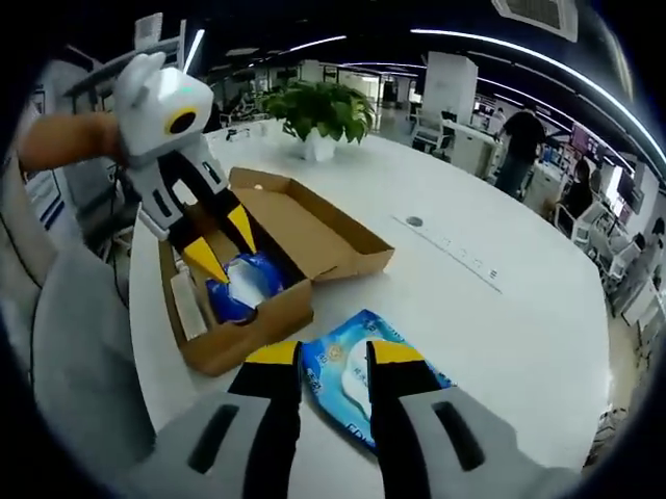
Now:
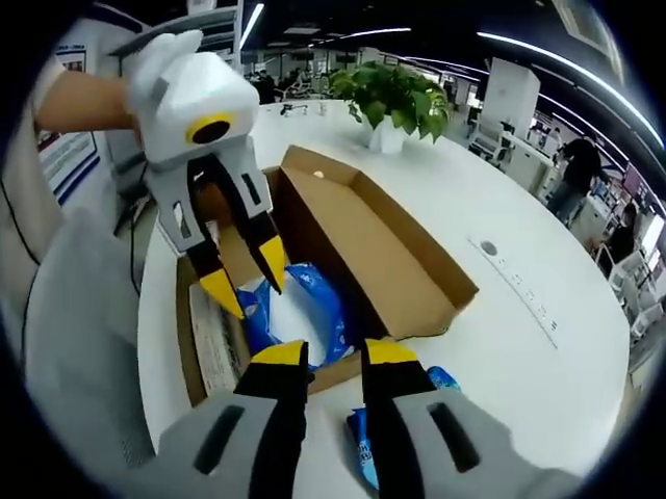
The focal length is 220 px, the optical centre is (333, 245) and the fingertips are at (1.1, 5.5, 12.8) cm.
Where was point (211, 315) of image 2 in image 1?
[188, 295]
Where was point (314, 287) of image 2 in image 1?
[259, 265]
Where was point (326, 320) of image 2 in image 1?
[269, 285]
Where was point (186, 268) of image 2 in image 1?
[166, 261]
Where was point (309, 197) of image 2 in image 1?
[251, 205]
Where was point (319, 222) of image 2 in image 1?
[261, 223]
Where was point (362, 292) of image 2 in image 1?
[294, 264]
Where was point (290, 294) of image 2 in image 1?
[241, 273]
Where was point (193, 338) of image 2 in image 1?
[176, 311]
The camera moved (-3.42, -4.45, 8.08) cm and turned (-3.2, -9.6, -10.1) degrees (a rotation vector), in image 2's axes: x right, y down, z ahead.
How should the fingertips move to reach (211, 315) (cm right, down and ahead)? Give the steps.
In image 1: (188, 295)
Lens distortion: too large to triangulate
Estimated depth ≈ 16.9 cm
Right of the camera ≈ -11.0 cm
Down from the camera ≈ 6.3 cm
Offset = (right, down, depth) - fingertips = (-11.0, 6.3, 16.9) - (1.1, 5.5, 12.8) = (-12.1, 0.8, 4.1) cm
Would the fingertips close on that exact spot? no
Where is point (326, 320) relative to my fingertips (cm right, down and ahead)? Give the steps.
In image 1: (269, 285)
Lens distortion: small
Without the rotation = (269, 285) rotated by (3.2, 9.6, 10.1) degrees = (303, 263)
Disparity in y = 263 - 320 = -57 px
Pixels from centre = 263 - 245 = 18 px
Depth = (focal length * move down - pixels from centre * move ahead) / disparity = (220 * (-4.45) - 18 * 8.08) / (-57) = (-979 - 145.44) / (-57) = -1124.44 / (-57) = 19.7 cm
Right of the camera ≈ -0.7 cm
Down from the camera ≈ 7.0 cm
Offset = (right, down, depth) - fingertips = (-0.7, 7.0, 19.7) - (1.1, 5.5, 12.8) = (-1.8, 1.5, 6.9) cm
Would the fingertips close on that exact spot? no
